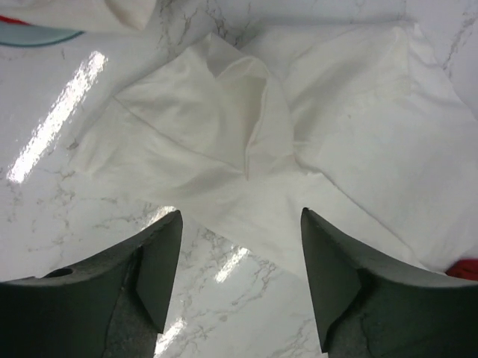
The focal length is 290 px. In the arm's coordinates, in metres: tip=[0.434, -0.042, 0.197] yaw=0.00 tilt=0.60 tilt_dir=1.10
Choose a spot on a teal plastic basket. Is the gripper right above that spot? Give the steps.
Teal plastic basket: pixel (37, 35)
Spot straight below the gripper: (192, 142)
Gap right in the picture ≈ -0.102 m
Gap up in the picture ≈ 0.092 m
Picture right, in the arm's axes = (cos(yaw), sin(yaw)) = (cos(0.00), sin(0.00)) = (1.000, 0.000)
Picture up, in the arm's axes = (-sin(yaw), cos(yaw)) = (0.000, 1.000)
Move = gap right · picture right + gap up · picture up = -0.102 · (1.000, 0.000) + 0.092 · (0.000, 1.000) = (-0.102, 0.092) m
New position = tip + move = (0.434, -0.042) + (-0.102, 0.092) = (0.332, 0.050) m
Distance to move = √((-0.102)² + 0.092²) = 0.137 m
Lined up (within 0.02 m)? 0.137 ≥ 0.02, so no
